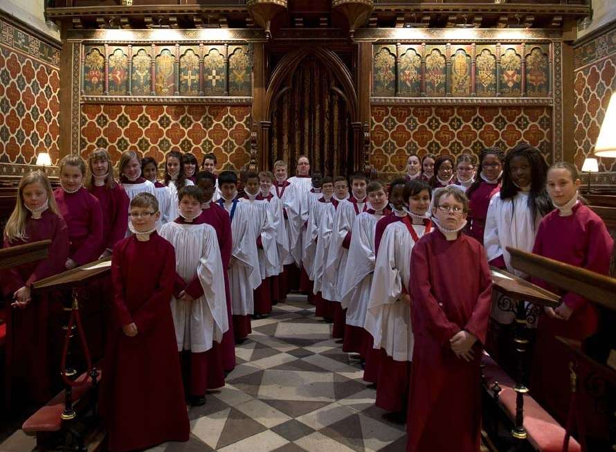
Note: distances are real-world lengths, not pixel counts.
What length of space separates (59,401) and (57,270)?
0.97 meters

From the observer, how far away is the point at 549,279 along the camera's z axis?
7.95 feet

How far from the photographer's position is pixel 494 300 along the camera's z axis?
3.73 metres

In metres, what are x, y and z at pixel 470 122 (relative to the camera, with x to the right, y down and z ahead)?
(3.06, -1.95, 9.22)

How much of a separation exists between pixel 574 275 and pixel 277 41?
27.3ft

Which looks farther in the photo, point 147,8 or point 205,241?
point 147,8

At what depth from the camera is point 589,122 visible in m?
8.61

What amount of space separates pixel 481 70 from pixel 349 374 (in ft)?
22.7

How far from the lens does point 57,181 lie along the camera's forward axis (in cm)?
880

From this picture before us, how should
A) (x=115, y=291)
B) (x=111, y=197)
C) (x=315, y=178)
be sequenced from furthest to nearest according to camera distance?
1. (x=315, y=178)
2. (x=111, y=197)
3. (x=115, y=291)

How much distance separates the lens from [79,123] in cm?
940

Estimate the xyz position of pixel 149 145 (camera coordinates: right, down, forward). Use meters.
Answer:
(-3.04, -1.56, 9.41)

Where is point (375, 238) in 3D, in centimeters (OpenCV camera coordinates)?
(58, 11, 421)

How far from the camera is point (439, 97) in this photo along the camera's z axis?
30.1 feet

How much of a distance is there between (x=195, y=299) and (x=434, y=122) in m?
6.92

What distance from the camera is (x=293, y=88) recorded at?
32.1 feet

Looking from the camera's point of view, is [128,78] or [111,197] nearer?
[111,197]

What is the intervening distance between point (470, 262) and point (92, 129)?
8582 millimetres

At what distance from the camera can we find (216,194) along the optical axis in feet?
22.6

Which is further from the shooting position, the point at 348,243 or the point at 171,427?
the point at 348,243

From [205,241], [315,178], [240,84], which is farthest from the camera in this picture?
[240,84]

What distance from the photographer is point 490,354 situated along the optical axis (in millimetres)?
4086

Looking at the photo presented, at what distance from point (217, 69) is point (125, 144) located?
2.28 m
